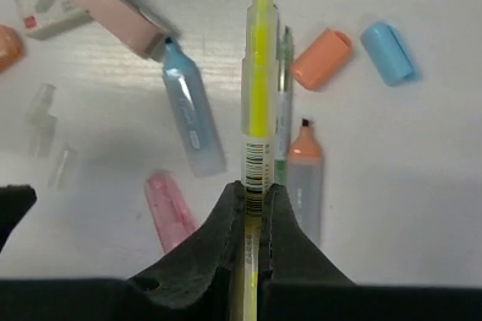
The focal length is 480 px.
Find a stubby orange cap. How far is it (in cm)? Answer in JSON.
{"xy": [321, 56], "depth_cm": 32.1}
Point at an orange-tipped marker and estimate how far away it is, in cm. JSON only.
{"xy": [304, 170], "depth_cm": 33.6}
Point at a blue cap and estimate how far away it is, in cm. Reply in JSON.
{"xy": [387, 52], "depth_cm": 31.1}
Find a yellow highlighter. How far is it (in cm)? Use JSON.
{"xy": [261, 66], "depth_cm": 12.6}
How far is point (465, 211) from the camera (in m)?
0.328
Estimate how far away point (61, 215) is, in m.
0.375
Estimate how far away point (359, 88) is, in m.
0.334
